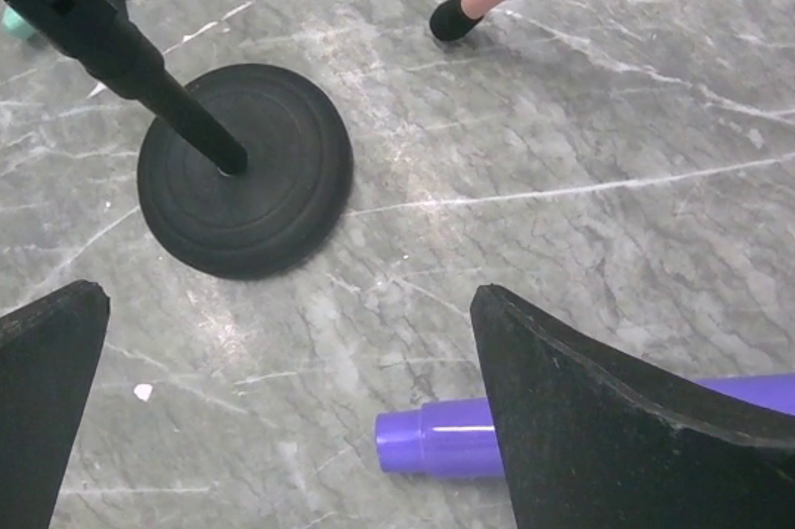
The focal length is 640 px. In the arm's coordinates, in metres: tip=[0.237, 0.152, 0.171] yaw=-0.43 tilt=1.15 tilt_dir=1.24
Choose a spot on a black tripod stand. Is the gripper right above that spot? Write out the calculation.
Black tripod stand: pixel (247, 154)
Going straight down, the gripper lands at: (377, 348)
Gap right in the picture ≈ -0.061 m
Gap up in the picture ≈ 0.096 m
Picture right, in the arm's axes = (cos(yaw), sin(yaw)) = (cos(-0.43), sin(-0.43)) = (0.909, -0.417)
Picture up, in the arm's axes = (-sin(yaw), cos(yaw)) = (0.417, 0.909)
Move = gap right * picture right + gap up * picture up = -0.061 * (0.909, -0.417) + 0.096 * (0.417, 0.909) = (-0.015, 0.113) m
Target = tip + move = (0.237, 0.152) + (-0.015, 0.113) = (0.222, 0.265) m
Distance to move = sqrt((-0.015)^2 + 0.113^2) = 0.114 m
Lined up (within 0.02 m)? 0.114 >= 0.02, so no
